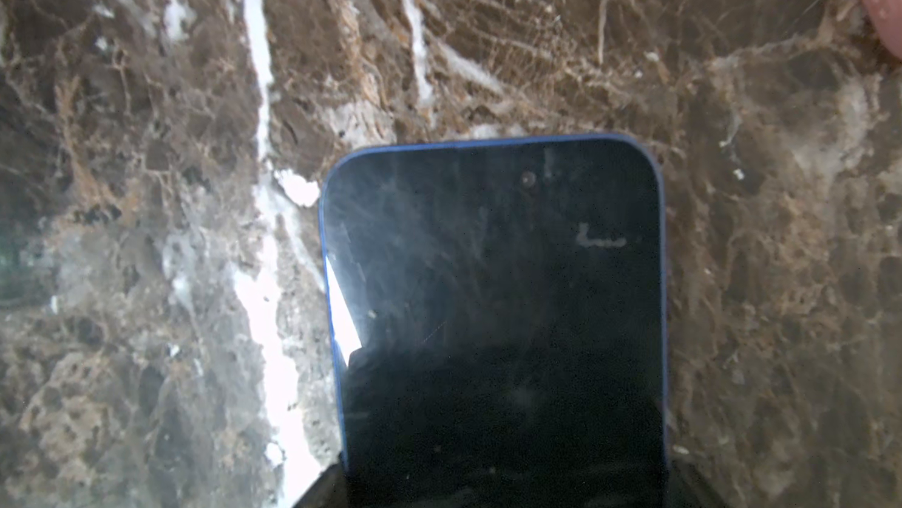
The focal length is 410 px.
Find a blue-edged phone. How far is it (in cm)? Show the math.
Position in the image: (496, 301)
Edge pixels: (337, 382), (664, 376)
Size in the image = sqrt((664 - 337)^2 + (382 - 376)^2) = 327 px
True size: about 6.9 cm
Distance from the camera = focal length * true size / size in the image = 410 * 6.9 / 327 = 8.7 cm
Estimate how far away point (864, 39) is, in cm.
12.1
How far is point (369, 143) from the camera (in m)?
0.110
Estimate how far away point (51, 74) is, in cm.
10.6
